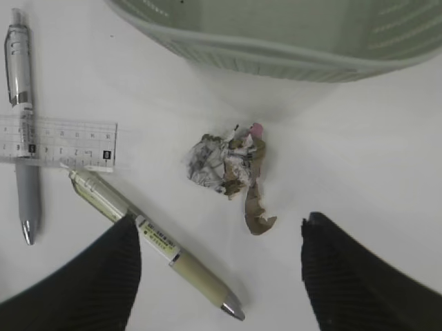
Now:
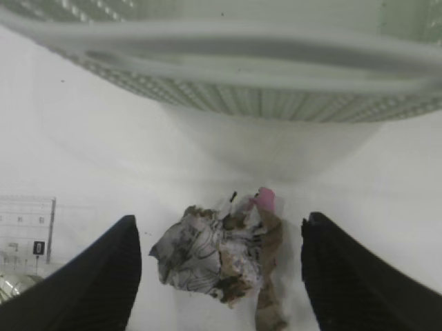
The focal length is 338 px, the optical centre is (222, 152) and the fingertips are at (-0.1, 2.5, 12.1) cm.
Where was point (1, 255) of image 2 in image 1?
[80, 159]
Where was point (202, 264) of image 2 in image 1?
[213, 171]
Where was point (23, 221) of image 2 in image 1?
[94, 137]
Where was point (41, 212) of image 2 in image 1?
[107, 131]
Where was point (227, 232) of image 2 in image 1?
[231, 150]
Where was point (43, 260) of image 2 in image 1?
[110, 163]
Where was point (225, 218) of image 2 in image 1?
[230, 141]
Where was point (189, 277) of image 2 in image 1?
[205, 177]
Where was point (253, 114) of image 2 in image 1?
[253, 72]
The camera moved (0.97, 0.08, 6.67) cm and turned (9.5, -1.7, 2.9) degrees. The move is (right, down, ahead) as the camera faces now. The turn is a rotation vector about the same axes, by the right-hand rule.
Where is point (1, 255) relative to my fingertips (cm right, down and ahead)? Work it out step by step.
Match in image 1: (80, 159)
Lens distortion: small
Corrected for the turn = (80, 159) rotated by (-9.5, 1.7, -2.9) degrees = (91, 222)
Disparity in x = 91 - 1 = 90 px
Pixels from centre = 91 - 222 = -131 px
Depth = (focal length * move right - pixels from centre * move ahead) / disparity = (338 * 0.97 - (-131) * 6.67) / 90 = (327.86 - (-873.77)) / 90 = 1201.63 / 90 = 13.4 cm
Right of the camera = (x - centre x) * depth / focal length = (1 - 222) * 13.4 / 338 = -8.8 cm
Down from the camera = (y - centre y) * depth / focal length = (255 - 152) * 13.4 / 338 = 4.1 cm
Offset = (right, down, depth) - fingertips = (-8.8, 4.1, 13.4) - (-0.1, 2.5, 12.1) = (-8.7, 1.6, 1.3) cm
Would the fingertips close on that exact spot? no
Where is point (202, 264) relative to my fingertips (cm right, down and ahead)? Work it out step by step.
Match in image 1: (213, 171)
Lens distortion: small
Corrected for the turn = (213, 171) rotated by (-9.5, 1.7, -2.9) degrees = (225, 228)
Disparity in y = 228 - 264 = -36 px
Pixels from centre = 228 - 152 = 76 px
Depth = (focal length * move down - pixels from centre * move ahead) / disparity = (338 * 0.08 - 76 * 6.67) / (-36) = (27.04 - 506.92) / (-36) = -479.88 / (-36) = 13.3 cm
Right of the camera = (x - centre x) * depth / focal length = (202 - 222) * 13.3 / 338 = -0.8 cm
Down from the camera = (y - centre y) * depth / focal length = (264 - 152) * 13.3 / 338 = 4.4 cm
Offset = (right, down, depth) - fingertips = (-0.8, 4.4, 13.3) - (-0.1, 2.5, 12.1) = (-0.7, 1.9, 1.2) cm
Would the fingertips close on that exact spot? no
